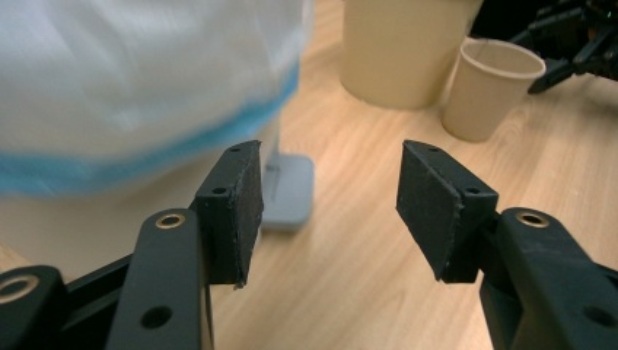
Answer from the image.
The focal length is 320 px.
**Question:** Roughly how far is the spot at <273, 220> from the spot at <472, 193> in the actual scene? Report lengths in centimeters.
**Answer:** About 15.7 cm

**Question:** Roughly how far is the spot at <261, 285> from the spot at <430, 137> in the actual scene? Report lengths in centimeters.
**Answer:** About 23.4 cm

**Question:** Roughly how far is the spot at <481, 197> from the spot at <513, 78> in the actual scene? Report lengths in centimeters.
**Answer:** About 25.2 cm

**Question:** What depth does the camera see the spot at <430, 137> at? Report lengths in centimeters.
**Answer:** About 33.9 cm

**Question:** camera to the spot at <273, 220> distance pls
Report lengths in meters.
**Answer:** About 0.219 m

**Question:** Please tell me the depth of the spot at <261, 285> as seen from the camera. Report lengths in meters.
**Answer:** About 0.217 m

